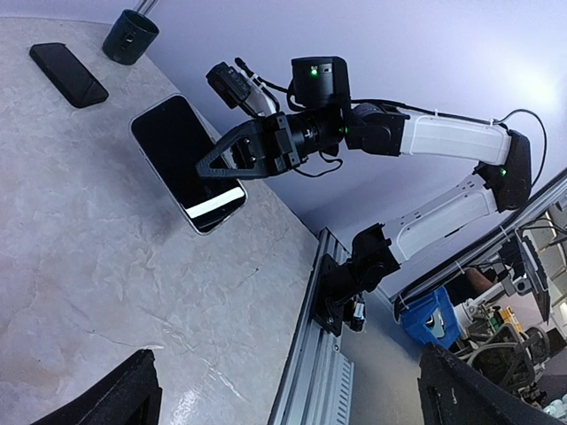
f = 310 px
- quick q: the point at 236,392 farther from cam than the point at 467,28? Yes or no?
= no
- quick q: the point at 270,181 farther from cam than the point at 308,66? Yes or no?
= yes
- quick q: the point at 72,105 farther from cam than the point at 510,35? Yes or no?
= no
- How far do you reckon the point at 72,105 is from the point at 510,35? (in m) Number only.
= 0.837
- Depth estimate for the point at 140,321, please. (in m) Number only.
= 0.262
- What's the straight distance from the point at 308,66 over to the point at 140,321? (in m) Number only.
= 0.330
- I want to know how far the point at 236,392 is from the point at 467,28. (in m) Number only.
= 0.760
